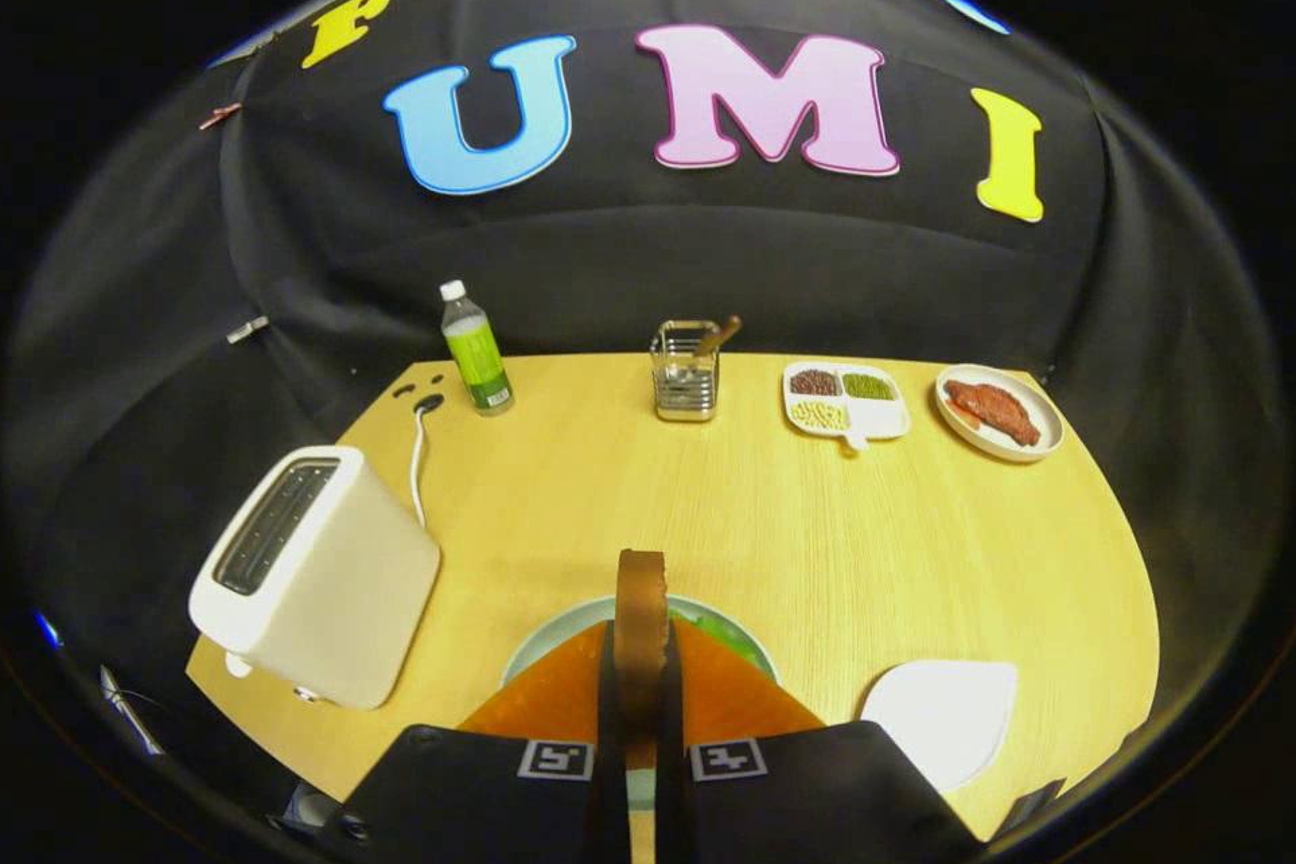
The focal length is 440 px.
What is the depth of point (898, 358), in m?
0.660
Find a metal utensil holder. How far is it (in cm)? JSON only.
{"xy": [687, 372], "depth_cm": 48.6}
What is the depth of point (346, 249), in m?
0.628
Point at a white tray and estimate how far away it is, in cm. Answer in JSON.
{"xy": [944, 717], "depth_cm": 20.7}
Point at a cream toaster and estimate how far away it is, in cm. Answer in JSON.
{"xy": [318, 573], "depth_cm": 21.7}
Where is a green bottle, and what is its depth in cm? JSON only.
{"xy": [477, 350], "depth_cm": 53.9}
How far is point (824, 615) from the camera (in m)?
0.315
